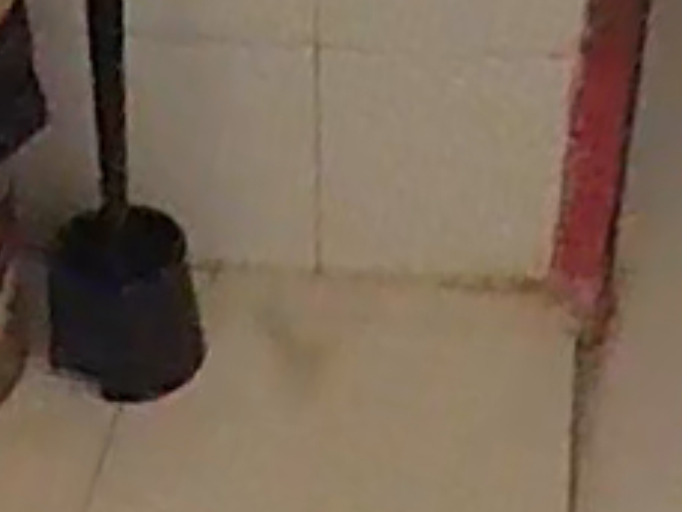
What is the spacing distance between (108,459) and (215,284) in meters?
0.174

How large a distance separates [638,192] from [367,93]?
36.5 cm

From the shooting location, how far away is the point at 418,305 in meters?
1.200

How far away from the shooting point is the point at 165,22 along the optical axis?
1.177 m

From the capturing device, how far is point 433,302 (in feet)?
3.950

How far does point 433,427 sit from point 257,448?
0.117m

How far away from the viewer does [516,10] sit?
1.177m

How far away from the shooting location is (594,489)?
114.3 centimetres

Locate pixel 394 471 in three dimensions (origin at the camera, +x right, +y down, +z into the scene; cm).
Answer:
(3.4, 14.0, 108.6)

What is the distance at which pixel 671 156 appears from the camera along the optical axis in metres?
1.481

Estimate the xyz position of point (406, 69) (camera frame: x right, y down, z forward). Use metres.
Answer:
(0.044, -0.128, 1.168)

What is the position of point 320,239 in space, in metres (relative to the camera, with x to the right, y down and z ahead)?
(-0.016, -0.012, 1.203)

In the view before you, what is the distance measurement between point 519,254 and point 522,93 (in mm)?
115

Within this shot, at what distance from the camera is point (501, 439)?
1.098 metres

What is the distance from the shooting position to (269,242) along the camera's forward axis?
1218 mm

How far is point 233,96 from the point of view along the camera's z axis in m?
1.175

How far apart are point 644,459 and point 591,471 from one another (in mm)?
46
